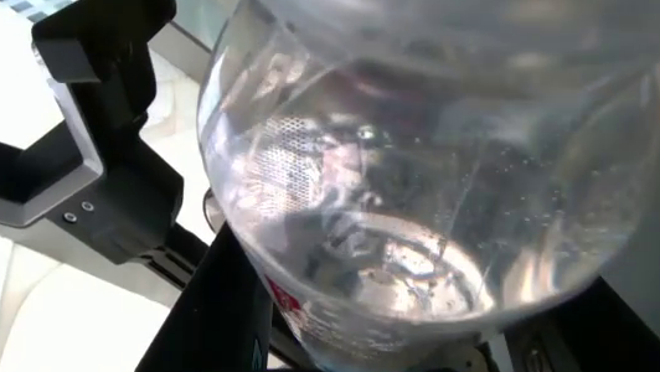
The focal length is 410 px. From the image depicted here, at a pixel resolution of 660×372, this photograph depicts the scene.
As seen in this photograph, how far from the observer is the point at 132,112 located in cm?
23.0

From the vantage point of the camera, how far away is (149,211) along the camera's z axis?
0.28m

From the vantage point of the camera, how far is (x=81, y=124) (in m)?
0.21

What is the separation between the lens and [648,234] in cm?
115.6

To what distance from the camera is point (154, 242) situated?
295 mm

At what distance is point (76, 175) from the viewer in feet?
0.81

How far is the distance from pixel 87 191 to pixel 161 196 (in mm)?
45

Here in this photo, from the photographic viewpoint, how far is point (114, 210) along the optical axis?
27.3cm

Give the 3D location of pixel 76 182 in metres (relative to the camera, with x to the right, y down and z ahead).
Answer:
(-0.155, -0.002, 0.248)

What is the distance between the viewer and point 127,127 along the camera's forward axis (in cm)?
23.8

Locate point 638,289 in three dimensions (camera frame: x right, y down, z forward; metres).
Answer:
(0.869, 0.292, 1.096)

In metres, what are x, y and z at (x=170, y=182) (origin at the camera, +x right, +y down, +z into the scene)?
(-0.112, -0.002, 0.285)

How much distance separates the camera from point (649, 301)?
3.469 feet
